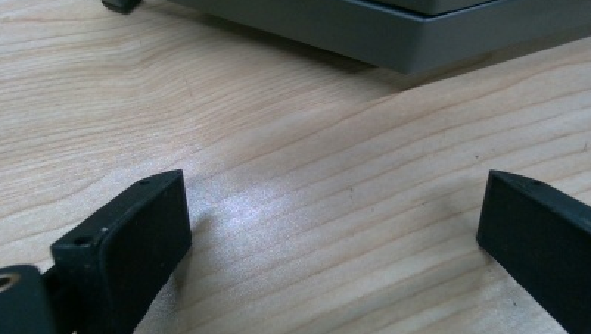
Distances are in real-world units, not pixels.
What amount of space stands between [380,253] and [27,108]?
141mm

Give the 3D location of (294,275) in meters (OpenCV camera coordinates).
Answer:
(0.000, 0.032, 0.094)

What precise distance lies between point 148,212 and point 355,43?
79 mm

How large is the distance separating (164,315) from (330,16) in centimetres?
10.1

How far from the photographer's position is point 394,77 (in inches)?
5.04

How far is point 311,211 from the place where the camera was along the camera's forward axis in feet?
0.339

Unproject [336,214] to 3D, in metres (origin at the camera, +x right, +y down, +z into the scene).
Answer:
(0.013, 0.015, 0.103)

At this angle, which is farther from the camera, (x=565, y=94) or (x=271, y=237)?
(x=565, y=94)

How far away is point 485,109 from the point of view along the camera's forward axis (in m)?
0.120

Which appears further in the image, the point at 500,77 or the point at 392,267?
the point at 500,77

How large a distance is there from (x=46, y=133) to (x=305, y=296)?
0.110 meters

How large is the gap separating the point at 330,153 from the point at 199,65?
6.7 cm

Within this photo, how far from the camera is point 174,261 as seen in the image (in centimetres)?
7.9

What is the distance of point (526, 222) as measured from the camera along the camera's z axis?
0.070m

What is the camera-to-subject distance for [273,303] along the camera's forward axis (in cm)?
9.1

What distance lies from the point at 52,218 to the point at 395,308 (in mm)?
110

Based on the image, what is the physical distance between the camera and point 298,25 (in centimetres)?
10.8

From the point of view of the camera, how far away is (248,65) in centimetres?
13.2

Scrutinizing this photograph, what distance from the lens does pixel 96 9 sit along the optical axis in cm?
14.8

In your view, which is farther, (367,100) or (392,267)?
(367,100)

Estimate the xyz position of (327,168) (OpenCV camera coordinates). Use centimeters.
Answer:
(1.1, 0.0, 11.0)
